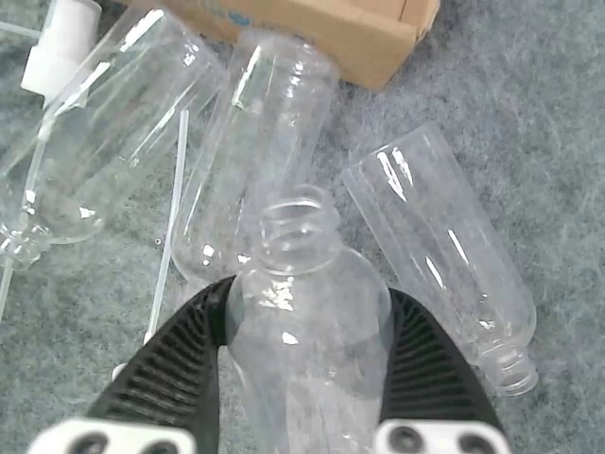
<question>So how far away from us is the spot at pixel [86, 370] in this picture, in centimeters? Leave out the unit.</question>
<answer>19.0</answer>
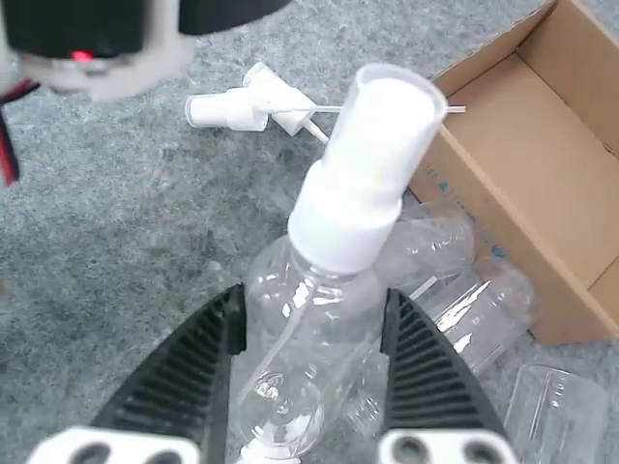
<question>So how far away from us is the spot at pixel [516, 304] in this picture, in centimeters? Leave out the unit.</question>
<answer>23.8</answer>
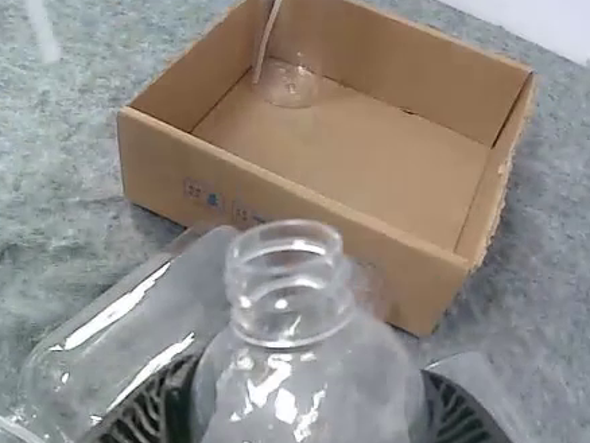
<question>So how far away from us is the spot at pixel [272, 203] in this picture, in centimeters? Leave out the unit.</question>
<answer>25.2</answer>
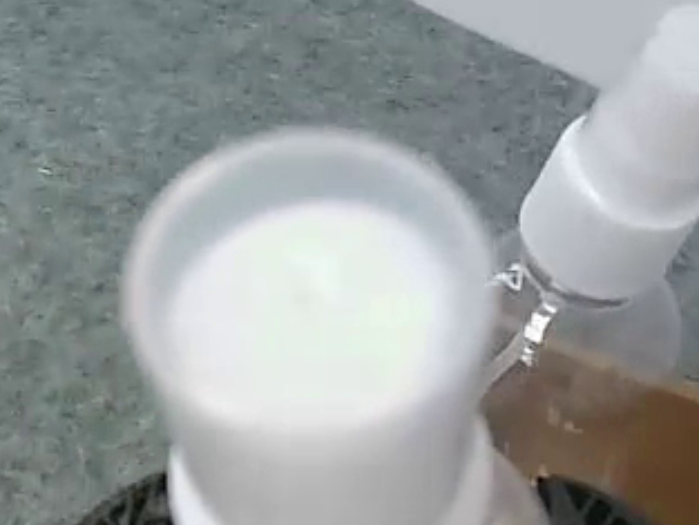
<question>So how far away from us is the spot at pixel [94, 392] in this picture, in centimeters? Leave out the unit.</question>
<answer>31.6</answer>
